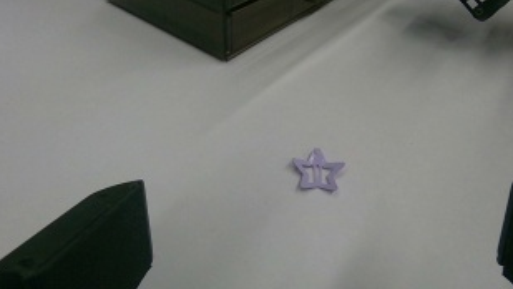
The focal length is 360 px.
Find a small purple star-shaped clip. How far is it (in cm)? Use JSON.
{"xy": [322, 181], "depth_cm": 19.4}
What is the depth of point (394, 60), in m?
0.284
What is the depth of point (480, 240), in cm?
18.2
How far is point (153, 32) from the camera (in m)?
0.270
